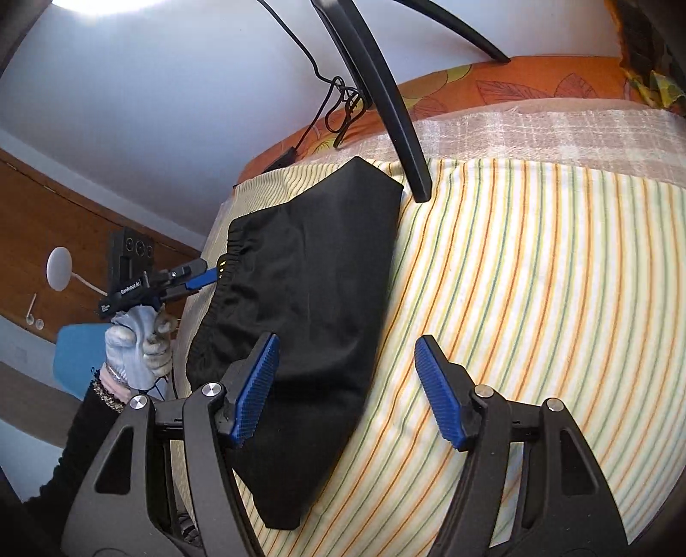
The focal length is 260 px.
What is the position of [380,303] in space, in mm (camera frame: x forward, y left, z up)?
(140, -20, -17)

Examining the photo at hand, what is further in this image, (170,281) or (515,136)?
(170,281)

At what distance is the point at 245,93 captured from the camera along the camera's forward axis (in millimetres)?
302

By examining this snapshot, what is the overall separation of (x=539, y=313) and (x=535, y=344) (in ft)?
0.04

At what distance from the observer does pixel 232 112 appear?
1.149 ft

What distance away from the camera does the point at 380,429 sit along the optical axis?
0.391 ft

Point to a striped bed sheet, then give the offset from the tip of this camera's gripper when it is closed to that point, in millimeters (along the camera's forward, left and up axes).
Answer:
(536, 279), offset (-32, -86, 33)

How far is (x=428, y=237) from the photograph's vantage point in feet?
0.47

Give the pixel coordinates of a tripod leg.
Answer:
[386,94]

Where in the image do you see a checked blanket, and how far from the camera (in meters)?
[536,129], 0.113 meters

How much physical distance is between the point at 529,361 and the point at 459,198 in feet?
0.31

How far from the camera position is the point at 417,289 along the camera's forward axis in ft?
0.45

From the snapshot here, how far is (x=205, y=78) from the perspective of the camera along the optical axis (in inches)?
10.79

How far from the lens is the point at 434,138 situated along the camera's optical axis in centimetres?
16.1

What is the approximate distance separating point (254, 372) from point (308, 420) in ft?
0.21

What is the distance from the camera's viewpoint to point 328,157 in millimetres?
252

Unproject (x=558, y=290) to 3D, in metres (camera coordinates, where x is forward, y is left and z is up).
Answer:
(0.088, -0.094, -0.008)

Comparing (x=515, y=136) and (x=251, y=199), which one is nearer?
(x=515, y=136)

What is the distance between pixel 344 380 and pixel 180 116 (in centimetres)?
53.6

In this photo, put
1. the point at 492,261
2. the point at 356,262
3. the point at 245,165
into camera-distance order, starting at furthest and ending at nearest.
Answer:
the point at 245,165
the point at 356,262
the point at 492,261
